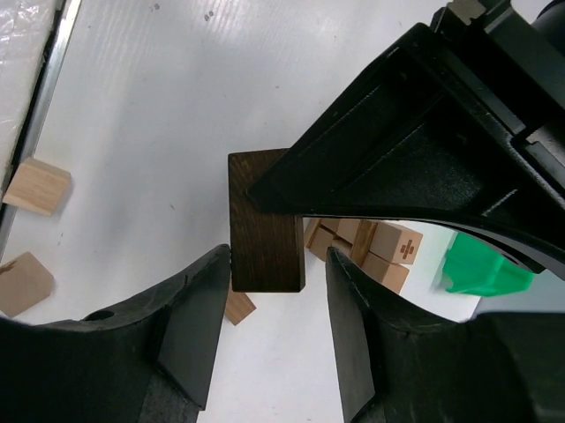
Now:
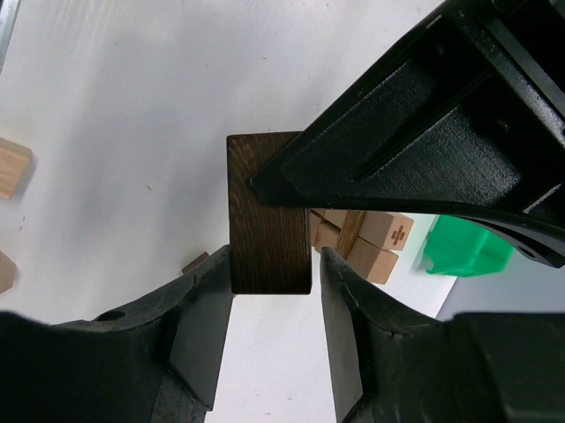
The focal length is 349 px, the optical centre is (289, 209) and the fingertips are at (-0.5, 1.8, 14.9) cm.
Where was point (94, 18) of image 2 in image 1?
[127, 58]
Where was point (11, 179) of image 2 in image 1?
[53, 198]
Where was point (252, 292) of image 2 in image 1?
[249, 291]
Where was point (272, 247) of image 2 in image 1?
[266, 249]
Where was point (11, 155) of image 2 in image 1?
[53, 177]
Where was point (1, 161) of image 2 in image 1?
[45, 183]
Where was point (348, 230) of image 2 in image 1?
[359, 245]
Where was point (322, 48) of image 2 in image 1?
[330, 76]
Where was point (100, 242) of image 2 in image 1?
[127, 257]
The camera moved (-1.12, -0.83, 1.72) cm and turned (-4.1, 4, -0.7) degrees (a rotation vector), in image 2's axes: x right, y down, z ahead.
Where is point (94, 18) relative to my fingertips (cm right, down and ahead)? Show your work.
In image 1: (127, 58)
Lens distortion: small
With the camera's turn undone = (127, 58) rotated by (4.1, -4, 0.7) degrees = (92, 19)
Parallax in x = 92 - 94 = -2 px, too small to triangulate
Depth by eye ≈ 23.0 cm
Right of the camera ≈ -13.1 cm
Down from the camera ≈ -12.9 cm
Offset = (right, down, depth) - fingertips = (-13.1, -12.9, 23.0) - (-0.5, 1.8, 14.9) = (-12.6, -14.7, 8.1) cm
Between the fingers? no
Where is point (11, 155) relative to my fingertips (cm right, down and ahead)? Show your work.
In image 1: (53, 177)
Lens distortion: small
With the camera's turn undone = (53, 177) rotated by (4.1, -4, 0.7) degrees = (14, 146)
Parallax in y = 146 - 155 = -9 px, too small to triangulate
Depth by eye ≈ 20.9 cm
Right of the camera ≈ -17.0 cm
Down from the camera ≈ -3.3 cm
Offset = (right, down, depth) - fingertips = (-17.0, -3.3, 20.9) - (-0.5, 1.8, 14.9) = (-16.5, -5.1, 6.0) cm
Between the fingers? no
